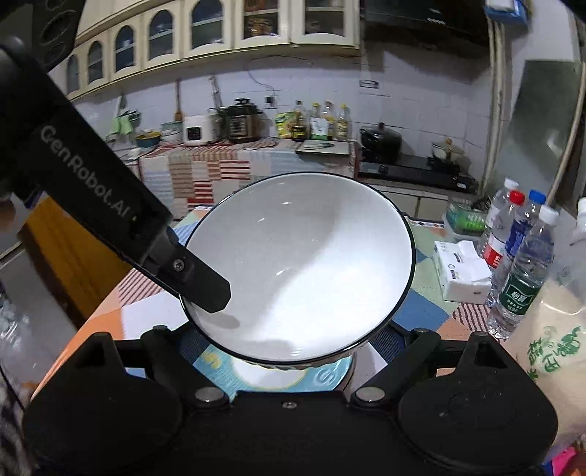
| the point at (56, 208) range from camera | 0.48 m. |
| the point at (277, 110) z-depth | 1.60 m. |
| viewer distance to the point at (470, 151) | 1.39 m. |
